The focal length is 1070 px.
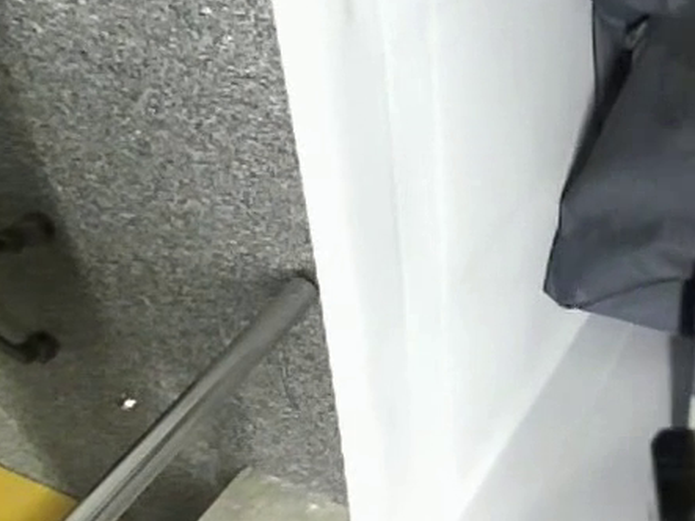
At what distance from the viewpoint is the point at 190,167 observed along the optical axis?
1.73 m

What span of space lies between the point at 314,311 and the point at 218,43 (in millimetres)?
459

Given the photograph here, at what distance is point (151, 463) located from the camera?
1.50 meters

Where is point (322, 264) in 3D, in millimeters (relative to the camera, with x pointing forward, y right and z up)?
(451, -9, -2)

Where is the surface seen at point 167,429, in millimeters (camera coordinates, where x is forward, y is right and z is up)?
(1525, -234, -230)

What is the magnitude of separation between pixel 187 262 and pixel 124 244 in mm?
134

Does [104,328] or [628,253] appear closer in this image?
[628,253]

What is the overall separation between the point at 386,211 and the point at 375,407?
0.10 m

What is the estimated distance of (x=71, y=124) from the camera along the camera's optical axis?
1.83 m

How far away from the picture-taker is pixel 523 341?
2.279ft

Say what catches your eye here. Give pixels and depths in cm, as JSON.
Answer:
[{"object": "pale bin", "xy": [421, 124], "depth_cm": 46.7}]

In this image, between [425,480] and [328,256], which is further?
[425,480]

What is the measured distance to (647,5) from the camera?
47.9cm

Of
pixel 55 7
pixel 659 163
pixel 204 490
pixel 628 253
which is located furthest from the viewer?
pixel 204 490

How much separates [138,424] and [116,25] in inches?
39.70

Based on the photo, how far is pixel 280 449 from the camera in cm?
211.6

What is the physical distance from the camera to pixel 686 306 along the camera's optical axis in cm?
60.6

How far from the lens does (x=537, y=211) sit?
629 millimetres
